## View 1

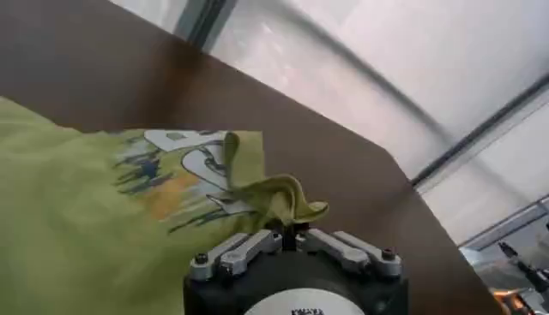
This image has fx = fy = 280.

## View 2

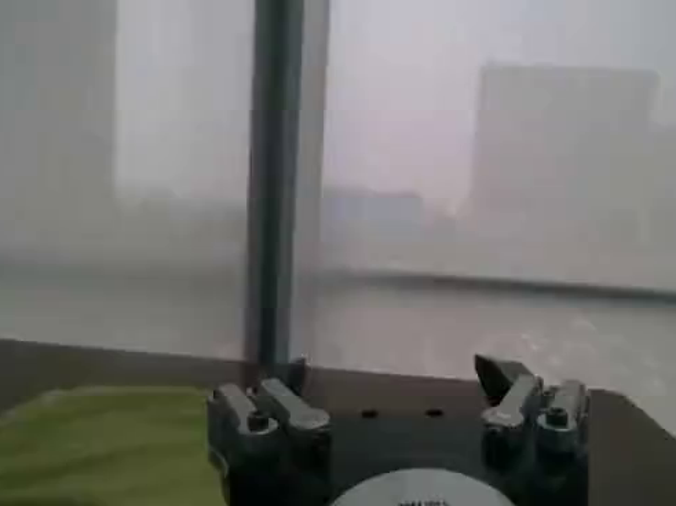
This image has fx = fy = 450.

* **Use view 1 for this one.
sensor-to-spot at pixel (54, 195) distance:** 21.8 cm
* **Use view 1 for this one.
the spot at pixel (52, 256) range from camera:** 19.1 cm
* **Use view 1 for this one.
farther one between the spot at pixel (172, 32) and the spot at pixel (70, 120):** the spot at pixel (172, 32)
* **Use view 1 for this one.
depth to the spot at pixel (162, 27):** 59.6 cm
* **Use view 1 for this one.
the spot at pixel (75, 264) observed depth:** 19.4 cm
